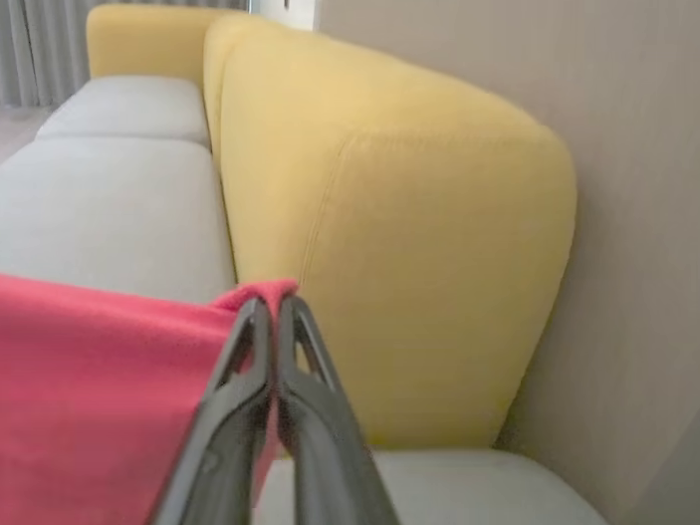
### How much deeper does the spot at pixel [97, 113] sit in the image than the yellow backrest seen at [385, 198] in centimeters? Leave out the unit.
110.2

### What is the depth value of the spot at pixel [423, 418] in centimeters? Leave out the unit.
60.2

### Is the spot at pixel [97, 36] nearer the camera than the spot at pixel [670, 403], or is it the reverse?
spot at pixel [670, 403]

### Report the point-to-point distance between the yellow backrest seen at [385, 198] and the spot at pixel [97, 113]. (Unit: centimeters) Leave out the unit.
149.1

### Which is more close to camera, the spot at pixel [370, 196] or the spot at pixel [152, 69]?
spot at pixel [370, 196]

